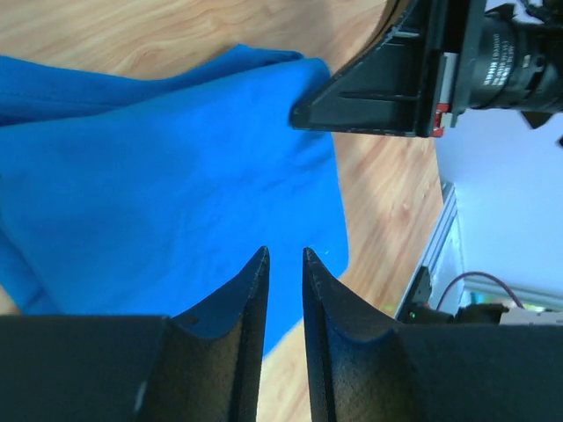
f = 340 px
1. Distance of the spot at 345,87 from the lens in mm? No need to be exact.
222 mm
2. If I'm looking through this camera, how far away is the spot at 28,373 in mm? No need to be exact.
30 mm
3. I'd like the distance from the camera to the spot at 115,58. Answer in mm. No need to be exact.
184 mm
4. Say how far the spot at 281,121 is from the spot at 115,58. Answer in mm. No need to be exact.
106 mm
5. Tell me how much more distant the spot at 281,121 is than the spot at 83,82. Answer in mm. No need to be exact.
69 mm
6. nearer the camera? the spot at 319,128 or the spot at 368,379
the spot at 368,379
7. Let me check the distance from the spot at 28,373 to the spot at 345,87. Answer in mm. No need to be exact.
223 mm
